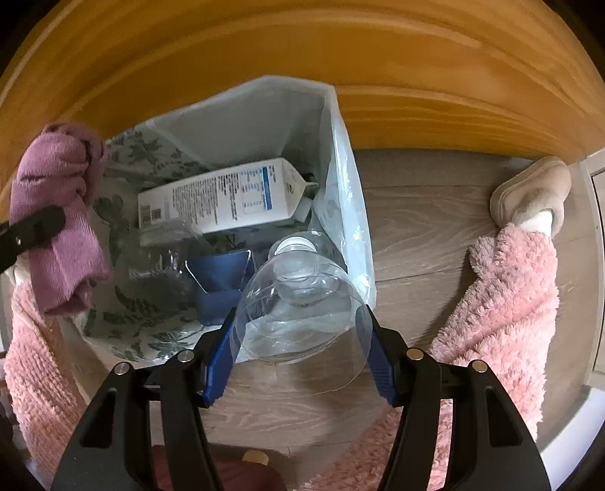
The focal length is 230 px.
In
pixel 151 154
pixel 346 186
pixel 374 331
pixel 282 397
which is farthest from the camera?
pixel 282 397

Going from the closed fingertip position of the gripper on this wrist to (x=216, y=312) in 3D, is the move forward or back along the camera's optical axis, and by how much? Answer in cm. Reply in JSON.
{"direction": "forward", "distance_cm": 5.4}

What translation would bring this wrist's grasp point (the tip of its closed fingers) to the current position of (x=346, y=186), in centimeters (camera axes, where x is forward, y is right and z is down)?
(0.1, 2.5, -7.3)

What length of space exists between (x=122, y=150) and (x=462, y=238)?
482 mm

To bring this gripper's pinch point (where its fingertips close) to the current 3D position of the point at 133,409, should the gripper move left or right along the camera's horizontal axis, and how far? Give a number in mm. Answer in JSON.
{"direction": "left", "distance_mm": 56}

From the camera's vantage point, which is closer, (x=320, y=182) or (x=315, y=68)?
(x=315, y=68)

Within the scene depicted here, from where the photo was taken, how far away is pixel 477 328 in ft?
0.57

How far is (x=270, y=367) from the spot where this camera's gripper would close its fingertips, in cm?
24.0

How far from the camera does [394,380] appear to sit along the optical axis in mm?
67

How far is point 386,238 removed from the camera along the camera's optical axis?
329mm

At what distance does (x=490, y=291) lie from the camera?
7.56 inches

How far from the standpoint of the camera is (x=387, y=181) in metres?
0.34

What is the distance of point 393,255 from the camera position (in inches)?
12.86

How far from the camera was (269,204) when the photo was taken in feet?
0.79

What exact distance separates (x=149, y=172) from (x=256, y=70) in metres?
0.18

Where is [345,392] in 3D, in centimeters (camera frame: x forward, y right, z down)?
(30.9, 7.0, 22.2)

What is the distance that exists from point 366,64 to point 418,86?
0.06m

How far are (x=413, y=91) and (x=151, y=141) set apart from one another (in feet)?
0.80

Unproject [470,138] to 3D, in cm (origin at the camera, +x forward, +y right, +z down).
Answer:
(23.0, 23.3, -15.5)

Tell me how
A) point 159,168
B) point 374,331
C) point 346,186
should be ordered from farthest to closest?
1. point 159,168
2. point 346,186
3. point 374,331

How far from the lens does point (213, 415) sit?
31.1 cm

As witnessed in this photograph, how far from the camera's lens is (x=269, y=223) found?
24.4 centimetres

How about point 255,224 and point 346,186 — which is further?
point 255,224

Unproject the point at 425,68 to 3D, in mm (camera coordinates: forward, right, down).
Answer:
(122, 99, -145)

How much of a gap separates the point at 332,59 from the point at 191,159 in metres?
0.17

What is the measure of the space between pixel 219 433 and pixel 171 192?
0.41m

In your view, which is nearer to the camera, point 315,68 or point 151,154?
point 315,68
